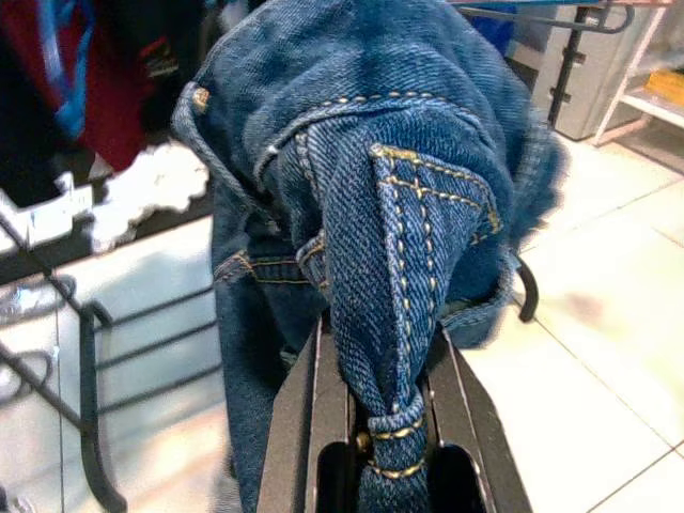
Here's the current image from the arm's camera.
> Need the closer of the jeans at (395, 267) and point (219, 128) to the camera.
the jeans at (395, 267)
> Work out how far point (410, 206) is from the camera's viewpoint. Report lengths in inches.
3.0 in
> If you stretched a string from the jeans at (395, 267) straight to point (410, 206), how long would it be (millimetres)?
11 mm
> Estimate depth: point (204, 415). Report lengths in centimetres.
94.7 cm
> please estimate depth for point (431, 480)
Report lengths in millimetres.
70 mm
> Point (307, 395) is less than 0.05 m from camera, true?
no
